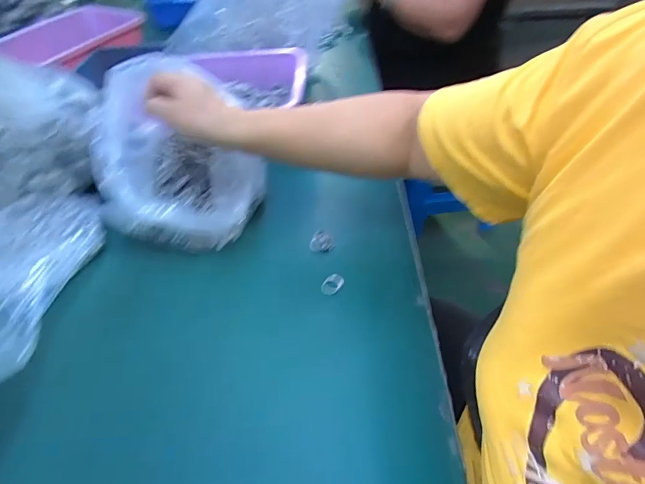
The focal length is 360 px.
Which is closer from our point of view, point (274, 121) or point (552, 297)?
point (552, 297)

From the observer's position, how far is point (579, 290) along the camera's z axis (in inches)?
7.78

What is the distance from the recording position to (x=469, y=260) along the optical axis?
121.7 centimetres

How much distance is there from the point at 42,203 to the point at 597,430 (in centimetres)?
62.5

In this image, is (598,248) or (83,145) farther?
(83,145)

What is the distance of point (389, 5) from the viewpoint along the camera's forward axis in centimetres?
76.0

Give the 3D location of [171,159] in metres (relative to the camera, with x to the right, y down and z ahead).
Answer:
(-0.190, -0.104, 0.459)

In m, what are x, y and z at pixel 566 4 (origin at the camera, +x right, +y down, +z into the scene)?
(1.006, -0.978, 1.502)

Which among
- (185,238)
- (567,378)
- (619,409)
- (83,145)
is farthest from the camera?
(83,145)

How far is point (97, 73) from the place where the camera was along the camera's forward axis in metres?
0.794

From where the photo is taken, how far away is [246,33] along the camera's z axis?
74.1cm

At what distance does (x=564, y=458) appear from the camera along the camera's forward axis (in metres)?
0.198

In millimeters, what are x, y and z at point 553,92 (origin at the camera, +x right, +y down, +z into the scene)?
(136, -88, 215)

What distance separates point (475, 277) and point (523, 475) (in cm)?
106.3

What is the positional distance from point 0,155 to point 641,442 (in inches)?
25.02

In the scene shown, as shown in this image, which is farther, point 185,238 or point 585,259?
point 185,238

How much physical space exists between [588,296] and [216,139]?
34.3 centimetres

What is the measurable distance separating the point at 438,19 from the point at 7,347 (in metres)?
0.857

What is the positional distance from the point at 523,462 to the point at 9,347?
46.4cm

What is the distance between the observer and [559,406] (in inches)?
8.08

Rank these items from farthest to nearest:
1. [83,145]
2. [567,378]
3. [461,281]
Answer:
[461,281] > [83,145] > [567,378]

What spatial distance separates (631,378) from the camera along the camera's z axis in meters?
0.171

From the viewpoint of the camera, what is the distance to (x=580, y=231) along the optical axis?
0.198 m
